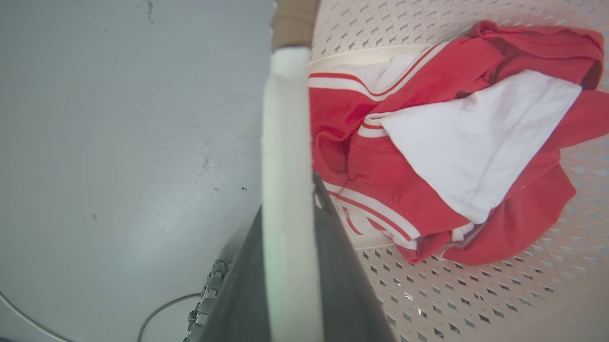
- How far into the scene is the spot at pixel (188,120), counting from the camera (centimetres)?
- 44.6 cm.
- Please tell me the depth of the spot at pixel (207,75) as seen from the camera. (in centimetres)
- 43.6 cm.
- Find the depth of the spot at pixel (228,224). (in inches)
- 19.3 in.
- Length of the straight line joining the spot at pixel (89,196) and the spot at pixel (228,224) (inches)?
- 10.9 in.
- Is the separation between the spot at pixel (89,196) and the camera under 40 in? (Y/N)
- Y.
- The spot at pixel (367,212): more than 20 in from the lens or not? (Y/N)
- N.
